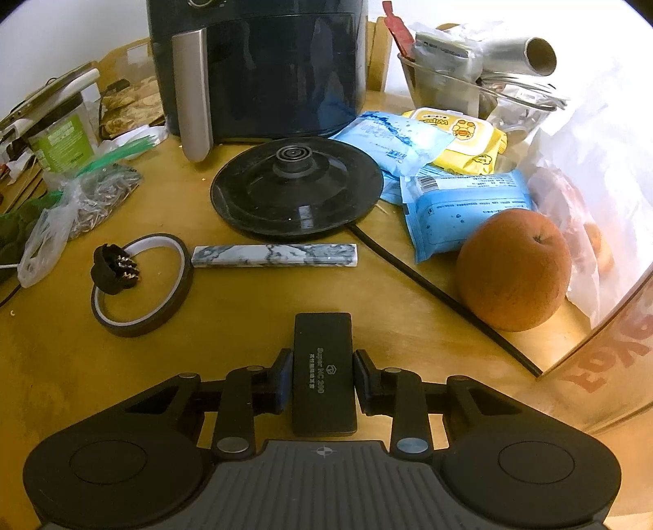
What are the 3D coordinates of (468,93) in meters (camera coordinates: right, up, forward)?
(0.155, 0.205, 0.253)

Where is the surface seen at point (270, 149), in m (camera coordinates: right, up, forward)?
(-0.052, 0.134, 0.279)

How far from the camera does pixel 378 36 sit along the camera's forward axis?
15.67 inches

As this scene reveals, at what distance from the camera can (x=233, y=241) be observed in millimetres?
230

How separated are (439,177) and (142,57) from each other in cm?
78.5

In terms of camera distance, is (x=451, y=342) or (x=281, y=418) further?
(x=451, y=342)

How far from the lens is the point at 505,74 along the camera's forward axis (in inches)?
7.66

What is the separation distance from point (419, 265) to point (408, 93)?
44.1 cm

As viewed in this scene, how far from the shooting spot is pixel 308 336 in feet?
0.468

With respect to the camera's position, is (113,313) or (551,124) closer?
(113,313)

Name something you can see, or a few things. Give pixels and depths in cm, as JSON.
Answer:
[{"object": "slim black box", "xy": [323, 373], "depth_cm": 13.0}, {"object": "marbled bar", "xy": [274, 256], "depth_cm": 20.9}, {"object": "dark blue air fryer", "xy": [261, 69], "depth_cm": 24.0}, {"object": "orange", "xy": [513, 271], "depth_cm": 14.9}]

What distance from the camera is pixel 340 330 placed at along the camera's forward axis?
14.4cm

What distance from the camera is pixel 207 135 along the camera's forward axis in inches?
9.55

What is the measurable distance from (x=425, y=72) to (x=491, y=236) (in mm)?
239

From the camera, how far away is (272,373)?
4.24 inches

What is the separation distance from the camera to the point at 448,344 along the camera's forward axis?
6.99 inches

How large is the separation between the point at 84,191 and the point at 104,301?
15.2 centimetres

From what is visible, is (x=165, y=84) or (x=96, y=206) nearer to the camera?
(x=96, y=206)
